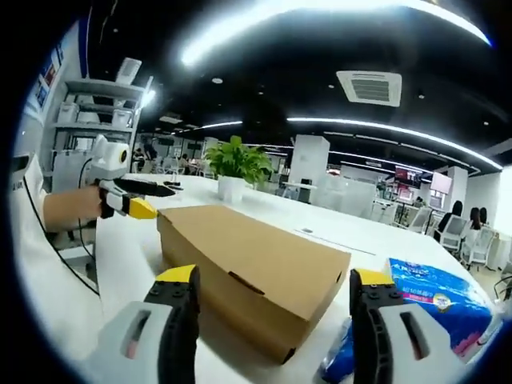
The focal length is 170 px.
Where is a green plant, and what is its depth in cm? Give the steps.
Location: (232, 159)
Edge pixels: (236, 177), (242, 143)
Size in pixels = sqrt((242 - 236)^2 + (177 - 143)^2) = 35 px
Real size: about 17.2 cm
Depth = focal length * real size / size in pixels = 170 * 17.2 / 35 = 83.5 cm
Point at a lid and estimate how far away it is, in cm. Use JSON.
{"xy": [289, 268], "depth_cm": 16.0}
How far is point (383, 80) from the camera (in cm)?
146.5
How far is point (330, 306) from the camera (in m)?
0.211
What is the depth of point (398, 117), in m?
2.383
